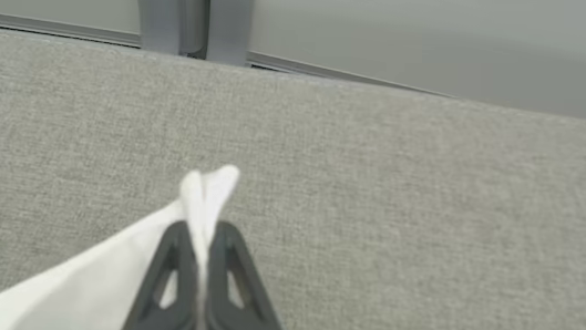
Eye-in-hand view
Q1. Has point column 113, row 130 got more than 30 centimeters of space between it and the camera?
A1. no

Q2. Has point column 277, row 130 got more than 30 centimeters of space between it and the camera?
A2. no

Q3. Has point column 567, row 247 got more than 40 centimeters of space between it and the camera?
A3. no

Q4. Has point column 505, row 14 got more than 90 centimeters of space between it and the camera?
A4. no

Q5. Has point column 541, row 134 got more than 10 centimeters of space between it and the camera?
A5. yes

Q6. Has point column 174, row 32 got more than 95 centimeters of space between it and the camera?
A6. no

